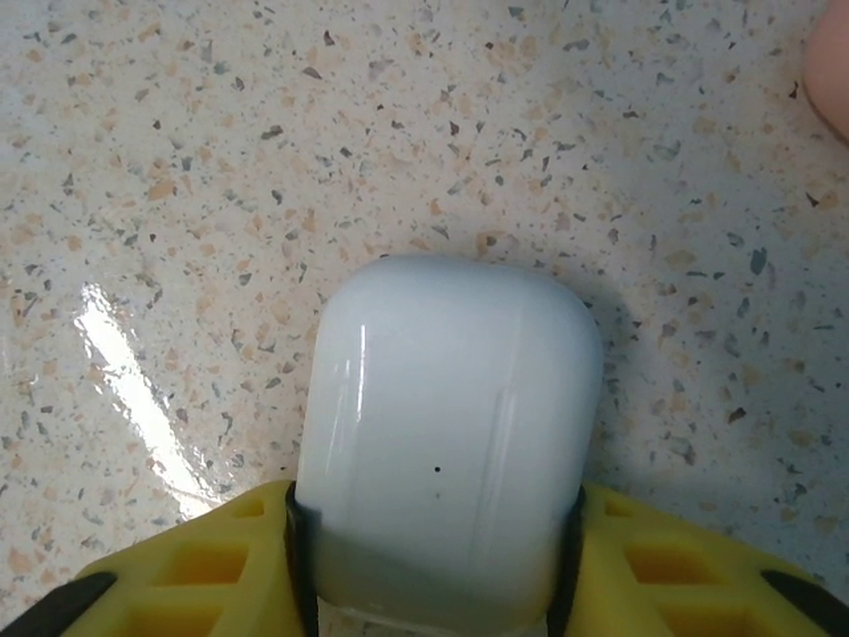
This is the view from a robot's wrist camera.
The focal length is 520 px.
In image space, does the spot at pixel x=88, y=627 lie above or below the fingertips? below
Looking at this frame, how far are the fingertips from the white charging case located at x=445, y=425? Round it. approx. 0.03 m
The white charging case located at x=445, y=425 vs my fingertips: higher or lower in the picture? higher
